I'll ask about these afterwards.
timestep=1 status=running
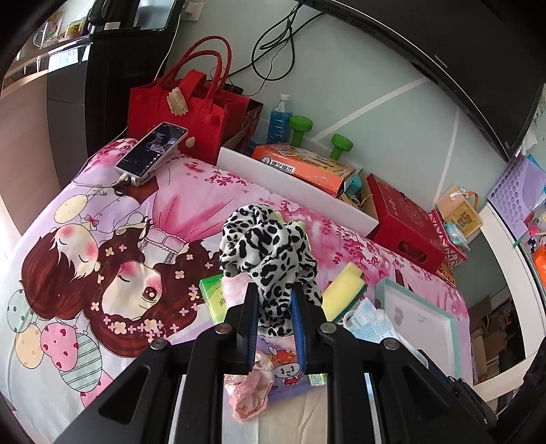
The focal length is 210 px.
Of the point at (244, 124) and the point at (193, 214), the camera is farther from the point at (244, 124).
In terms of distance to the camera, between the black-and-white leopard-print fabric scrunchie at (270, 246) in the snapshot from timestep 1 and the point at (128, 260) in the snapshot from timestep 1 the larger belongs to the point at (128, 260) in the snapshot from timestep 1.
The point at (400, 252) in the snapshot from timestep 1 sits 54.1 centimetres from the camera.
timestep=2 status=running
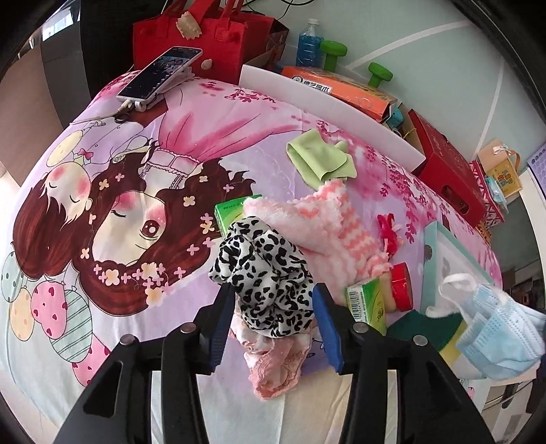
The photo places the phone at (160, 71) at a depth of 22.4 centimetres.
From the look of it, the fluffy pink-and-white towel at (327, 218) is 20.4 centimetres from the camera.
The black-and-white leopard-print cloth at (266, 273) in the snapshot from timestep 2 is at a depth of 12.3 centimetres.
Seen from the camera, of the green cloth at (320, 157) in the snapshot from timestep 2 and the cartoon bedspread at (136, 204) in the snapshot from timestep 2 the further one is the green cloth.
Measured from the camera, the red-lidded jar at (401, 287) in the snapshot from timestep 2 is 18.6 centimetres away.
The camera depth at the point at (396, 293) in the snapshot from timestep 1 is 36.1 centimetres.
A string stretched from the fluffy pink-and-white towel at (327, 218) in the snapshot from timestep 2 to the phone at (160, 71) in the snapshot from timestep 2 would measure 34.3 centimetres.
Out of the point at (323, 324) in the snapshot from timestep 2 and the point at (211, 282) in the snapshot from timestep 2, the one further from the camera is the point at (211, 282) in the snapshot from timestep 2.
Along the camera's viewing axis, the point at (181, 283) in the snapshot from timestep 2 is 16.1 centimetres out.
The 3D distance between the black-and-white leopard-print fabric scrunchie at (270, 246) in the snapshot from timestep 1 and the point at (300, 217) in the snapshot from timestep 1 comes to 30.7 centimetres.
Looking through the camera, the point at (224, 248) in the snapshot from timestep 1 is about 11.0 centimetres away.
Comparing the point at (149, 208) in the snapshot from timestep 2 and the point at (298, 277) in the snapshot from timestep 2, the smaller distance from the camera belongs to the point at (298, 277) in the snapshot from timestep 2.
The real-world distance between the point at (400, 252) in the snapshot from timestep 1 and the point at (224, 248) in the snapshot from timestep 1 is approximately 59.5 centimetres.
